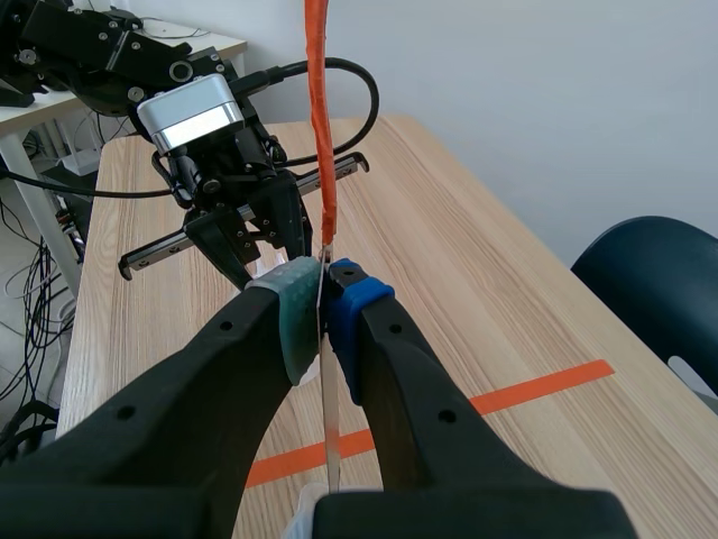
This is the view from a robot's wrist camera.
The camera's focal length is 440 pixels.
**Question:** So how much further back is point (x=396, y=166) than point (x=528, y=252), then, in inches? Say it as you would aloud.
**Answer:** six inches

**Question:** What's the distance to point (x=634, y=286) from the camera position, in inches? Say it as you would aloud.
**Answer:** twenty-three inches

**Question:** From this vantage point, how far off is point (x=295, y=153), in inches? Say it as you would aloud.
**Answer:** thirty-one inches

